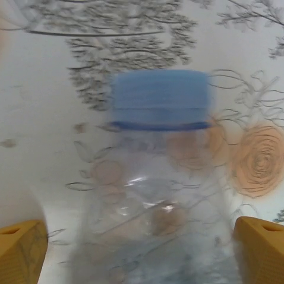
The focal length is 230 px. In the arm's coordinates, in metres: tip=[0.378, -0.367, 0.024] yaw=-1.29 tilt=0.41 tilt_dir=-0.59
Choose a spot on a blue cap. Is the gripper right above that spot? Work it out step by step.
Blue cap: pixel (160, 100)
Where the gripper would land: (130, 214)
Error right in the image ≈ 0.015 m
Error up in the image ≈ 0.051 m
Image right, in the arm's axes = (cos(yaw), sin(yaw)) = (cos(-1.29), sin(-1.29)) = (0.277, -0.961)
Image up, in the arm's axes = (-sin(yaw), cos(yaw)) = (0.961, 0.277)
Move = error right · image right + error up · image up = 0.015 · (0.277, -0.961) + 0.051 · (0.961, 0.277) = (0.053, 0.000) m
New position = tip + move = (0.378, -0.367) + (0.053, 0.000) = (0.431, -0.367) m
Length of the move = √(0.053² + 0.000²) = 0.053 m
Lined up (within 0.02 m)? 0.053 ≥ 0.02, so no
